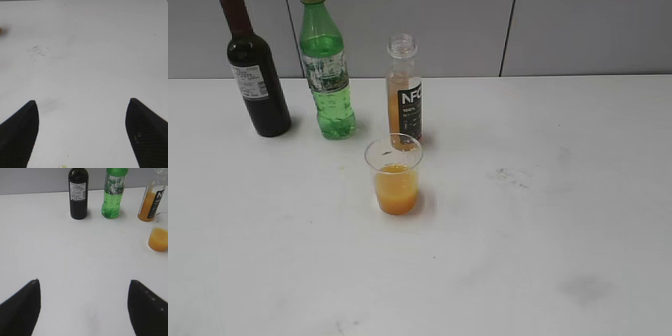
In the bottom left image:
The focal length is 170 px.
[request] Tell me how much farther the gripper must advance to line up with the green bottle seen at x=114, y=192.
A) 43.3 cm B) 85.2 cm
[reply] A
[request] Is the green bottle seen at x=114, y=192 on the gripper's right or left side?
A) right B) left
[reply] A
